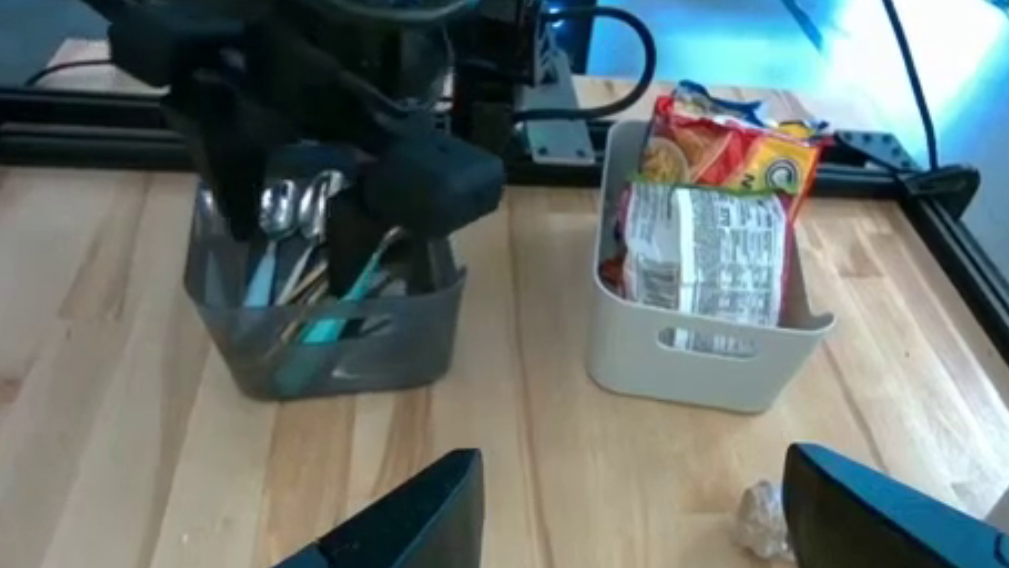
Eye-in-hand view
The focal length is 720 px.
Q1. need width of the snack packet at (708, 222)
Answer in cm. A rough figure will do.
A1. 9 cm

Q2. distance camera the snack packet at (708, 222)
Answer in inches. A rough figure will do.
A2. 17 in

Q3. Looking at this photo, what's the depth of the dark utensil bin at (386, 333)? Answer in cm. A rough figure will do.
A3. 38 cm

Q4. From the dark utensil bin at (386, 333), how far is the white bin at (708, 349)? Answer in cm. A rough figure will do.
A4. 18 cm

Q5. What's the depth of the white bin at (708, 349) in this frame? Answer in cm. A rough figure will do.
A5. 41 cm

